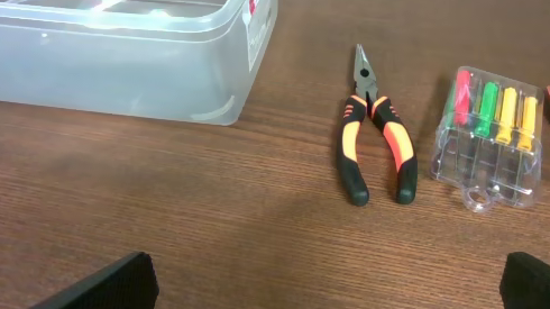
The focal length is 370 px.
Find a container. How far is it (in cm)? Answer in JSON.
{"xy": [488, 145], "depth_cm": 26.3}
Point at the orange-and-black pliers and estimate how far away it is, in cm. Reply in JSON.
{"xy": [364, 103], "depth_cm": 28.3}
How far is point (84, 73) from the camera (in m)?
0.246
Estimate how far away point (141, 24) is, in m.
0.204
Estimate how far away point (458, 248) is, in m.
0.226
